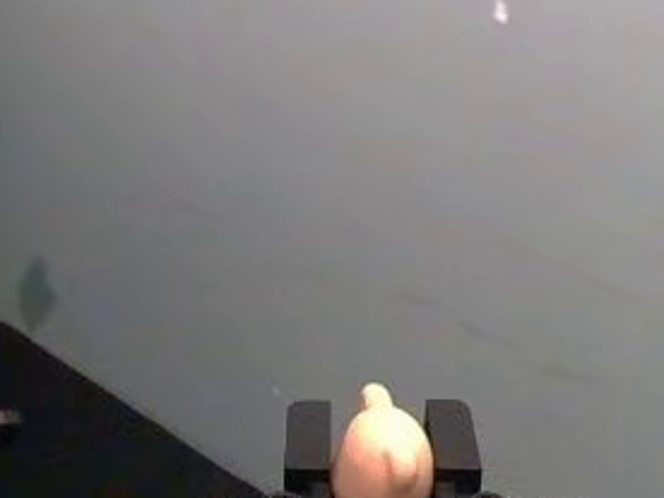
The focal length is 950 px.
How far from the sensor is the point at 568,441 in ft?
1.725

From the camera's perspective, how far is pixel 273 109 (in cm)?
64.5

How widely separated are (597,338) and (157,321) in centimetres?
39.2

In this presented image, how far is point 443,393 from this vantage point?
581 millimetres

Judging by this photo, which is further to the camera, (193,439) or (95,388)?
(95,388)

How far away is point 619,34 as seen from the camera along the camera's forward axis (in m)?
0.461

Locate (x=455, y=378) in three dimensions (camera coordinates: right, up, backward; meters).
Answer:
(0.073, -0.075, -0.573)

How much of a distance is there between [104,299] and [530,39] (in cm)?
47.3

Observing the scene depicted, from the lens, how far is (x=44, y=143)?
0.862 metres

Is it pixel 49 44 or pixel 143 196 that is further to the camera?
pixel 49 44

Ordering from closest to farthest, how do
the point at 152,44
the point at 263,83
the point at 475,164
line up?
the point at 475,164 → the point at 263,83 → the point at 152,44

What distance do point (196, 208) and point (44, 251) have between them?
0.784ft

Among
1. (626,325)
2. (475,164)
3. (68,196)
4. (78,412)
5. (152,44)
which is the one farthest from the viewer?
(68,196)

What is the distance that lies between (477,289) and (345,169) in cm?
12.0

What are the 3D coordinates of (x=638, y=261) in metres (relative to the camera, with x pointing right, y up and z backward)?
(0.154, -0.005, -0.478)

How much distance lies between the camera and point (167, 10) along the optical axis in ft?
2.323

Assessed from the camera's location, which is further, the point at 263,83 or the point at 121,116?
the point at 121,116

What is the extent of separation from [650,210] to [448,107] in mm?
133

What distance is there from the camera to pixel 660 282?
47.3 centimetres

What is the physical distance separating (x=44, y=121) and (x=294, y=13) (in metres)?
0.341

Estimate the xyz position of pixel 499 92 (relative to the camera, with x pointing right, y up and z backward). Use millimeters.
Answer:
(92, 87, -517)

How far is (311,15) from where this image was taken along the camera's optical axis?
605 mm

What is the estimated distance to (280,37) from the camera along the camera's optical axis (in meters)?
0.628
